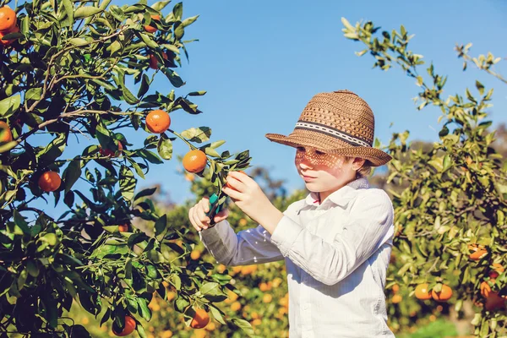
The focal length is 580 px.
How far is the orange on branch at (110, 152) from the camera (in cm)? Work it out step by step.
Endpoints: (99, 153), (122, 145)
Real size ≈ 8.5 cm
Size in the image = √((122 - 99)² + (153 - 145)²) = 24 px
Depth = focal length × real size / size in the image = 580 × 8.5 / 24 = 205.4 cm
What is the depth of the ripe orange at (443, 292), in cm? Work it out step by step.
Endpoints: (431, 292), (452, 292)
Real size ≈ 11.0 cm
Size in the image = 452 - 431 = 21 px
Depth = focal length × real size / size in the image = 580 × 11.0 / 21 = 303.8 cm
